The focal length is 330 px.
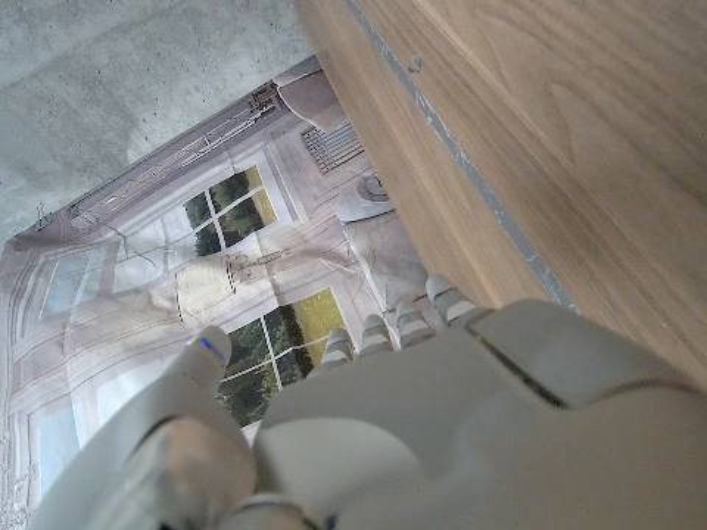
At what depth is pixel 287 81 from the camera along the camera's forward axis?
0.80 meters

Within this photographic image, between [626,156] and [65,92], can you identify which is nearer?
[626,156]

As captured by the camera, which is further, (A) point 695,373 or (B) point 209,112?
(B) point 209,112

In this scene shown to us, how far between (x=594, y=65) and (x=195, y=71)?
2.955 ft

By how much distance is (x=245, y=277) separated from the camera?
58.3 centimetres

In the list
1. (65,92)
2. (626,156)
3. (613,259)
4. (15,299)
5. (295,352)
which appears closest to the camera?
(626,156)

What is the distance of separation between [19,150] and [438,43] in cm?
106.5

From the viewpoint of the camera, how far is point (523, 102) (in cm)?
19.9

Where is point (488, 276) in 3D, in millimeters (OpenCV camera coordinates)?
(127, 10, 328)

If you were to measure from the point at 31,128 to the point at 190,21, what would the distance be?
47.3 cm

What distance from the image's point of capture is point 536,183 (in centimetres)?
21.3

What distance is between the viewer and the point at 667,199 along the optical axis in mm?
144

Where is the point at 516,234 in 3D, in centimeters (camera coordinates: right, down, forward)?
(11.9, -2.0, 25.6)

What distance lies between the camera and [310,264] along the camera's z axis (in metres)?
0.59

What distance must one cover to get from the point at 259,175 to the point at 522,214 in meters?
0.59

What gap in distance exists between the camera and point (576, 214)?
0.19 m

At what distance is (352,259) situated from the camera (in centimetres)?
58.3

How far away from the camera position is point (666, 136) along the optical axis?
13.5 cm

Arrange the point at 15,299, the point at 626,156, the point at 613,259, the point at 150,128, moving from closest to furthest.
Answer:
the point at 626,156, the point at 613,259, the point at 15,299, the point at 150,128

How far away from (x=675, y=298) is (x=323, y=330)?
0.42m

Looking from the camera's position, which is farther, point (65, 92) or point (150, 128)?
point (150, 128)

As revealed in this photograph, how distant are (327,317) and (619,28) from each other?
45.0cm

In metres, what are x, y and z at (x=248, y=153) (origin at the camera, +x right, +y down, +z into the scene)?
(-0.246, -0.235, 0.742)
